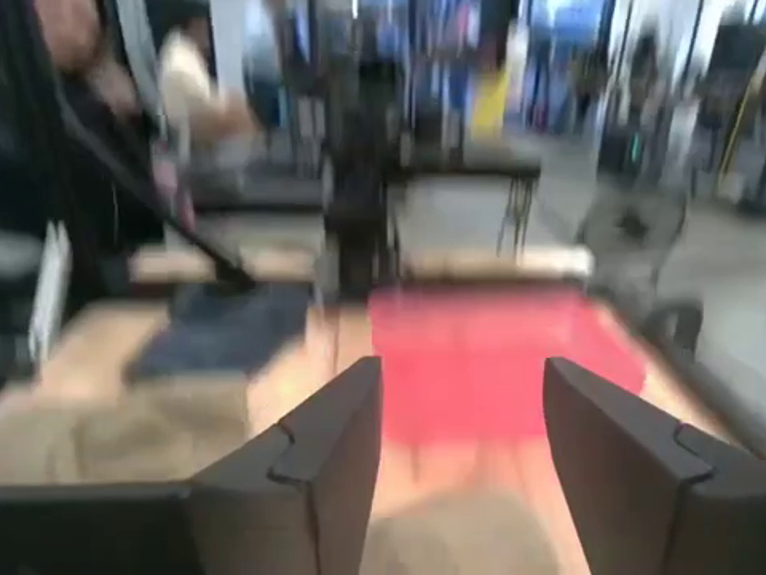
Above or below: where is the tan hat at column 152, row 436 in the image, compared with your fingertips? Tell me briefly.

The tan hat at column 152, row 436 appears below the fingertips in the image.

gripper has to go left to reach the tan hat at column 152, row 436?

Yes

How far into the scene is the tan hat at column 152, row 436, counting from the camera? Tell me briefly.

41.3 cm from the camera.

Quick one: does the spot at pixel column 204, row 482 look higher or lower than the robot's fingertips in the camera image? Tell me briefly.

In the camera image, the spot at pixel column 204, row 482 appears lower than the robot's fingertips.

